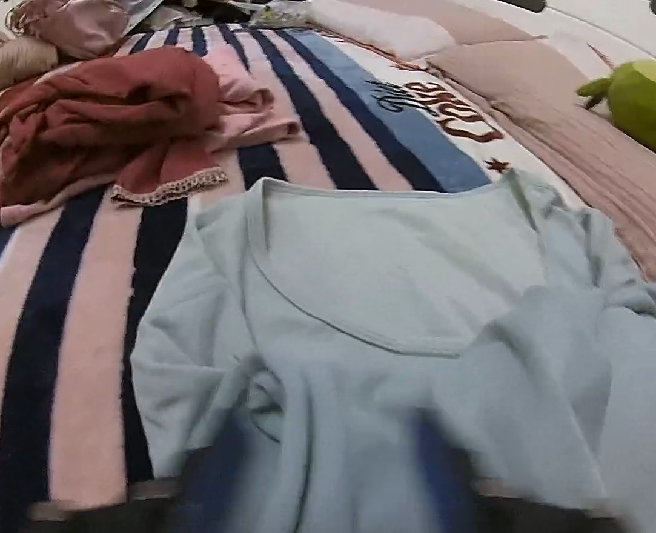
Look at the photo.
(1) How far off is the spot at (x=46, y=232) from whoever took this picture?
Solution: The spot at (x=46, y=232) sits 0.20 m from the camera.
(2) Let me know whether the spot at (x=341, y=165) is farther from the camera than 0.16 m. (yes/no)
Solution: yes
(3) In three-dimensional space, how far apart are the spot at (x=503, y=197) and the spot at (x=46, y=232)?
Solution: The 3D distance between the spot at (x=503, y=197) and the spot at (x=46, y=232) comes to 0.35 m.
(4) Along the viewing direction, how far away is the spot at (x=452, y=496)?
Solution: The depth of the spot at (x=452, y=496) is 0.07 m.
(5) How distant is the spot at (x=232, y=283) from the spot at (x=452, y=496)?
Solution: The actual distance between the spot at (x=452, y=496) and the spot at (x=232, y=283) is close to 0.14 m.
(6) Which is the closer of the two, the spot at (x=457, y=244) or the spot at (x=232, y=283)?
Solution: Comparing the spot at (x=457, y=244) with the spot at (x=232, y=283), the nearer to the camera is the spot at (x=232, y=283).
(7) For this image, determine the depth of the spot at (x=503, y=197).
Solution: The spot at (x=503, y=197) appears at a camera distance of 0.29 m.
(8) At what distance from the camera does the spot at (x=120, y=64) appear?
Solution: The scene depth at the spot at (x=120, y=64) is 0.23 m.
